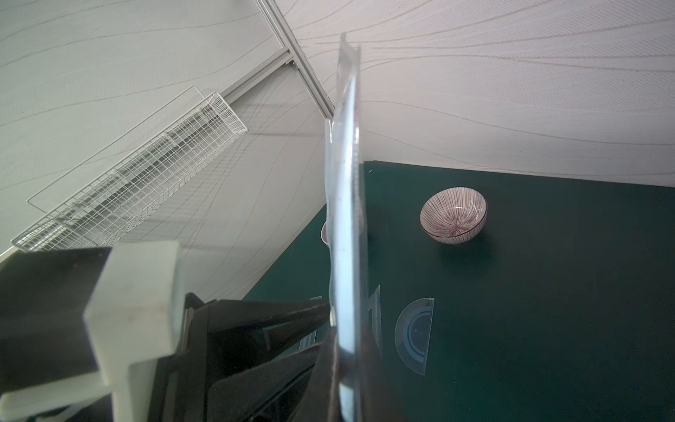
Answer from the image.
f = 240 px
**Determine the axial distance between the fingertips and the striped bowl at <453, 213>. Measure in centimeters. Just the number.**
34.7

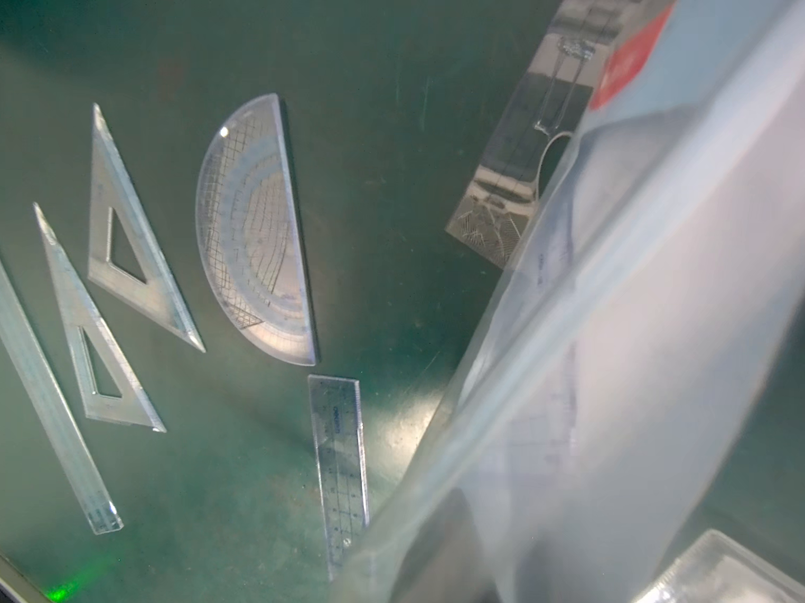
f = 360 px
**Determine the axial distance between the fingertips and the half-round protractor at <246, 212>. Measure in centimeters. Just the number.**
9.6

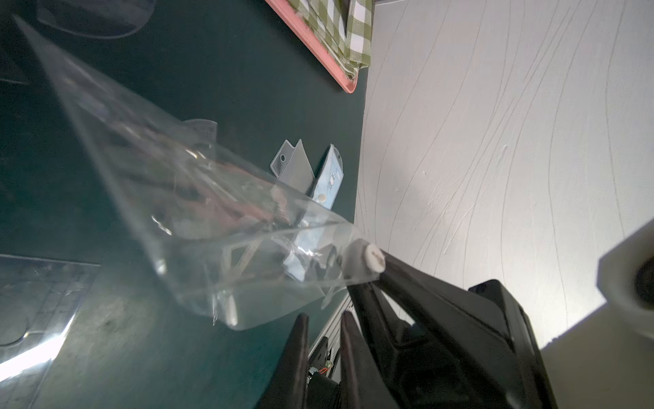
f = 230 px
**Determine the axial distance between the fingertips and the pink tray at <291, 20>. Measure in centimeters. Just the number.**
23.9

